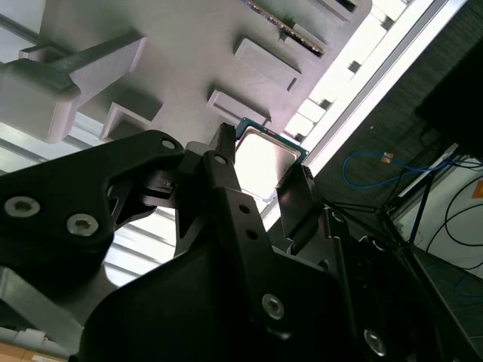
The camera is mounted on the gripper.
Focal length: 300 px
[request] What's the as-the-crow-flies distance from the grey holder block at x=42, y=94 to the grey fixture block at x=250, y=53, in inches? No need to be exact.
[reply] approximately 6in
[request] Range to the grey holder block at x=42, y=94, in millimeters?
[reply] approximately 126mm
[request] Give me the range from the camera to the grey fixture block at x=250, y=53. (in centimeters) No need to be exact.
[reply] approximately 24cm
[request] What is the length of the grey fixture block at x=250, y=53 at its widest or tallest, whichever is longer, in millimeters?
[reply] approximately 57mm
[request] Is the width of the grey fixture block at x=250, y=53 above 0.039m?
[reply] no
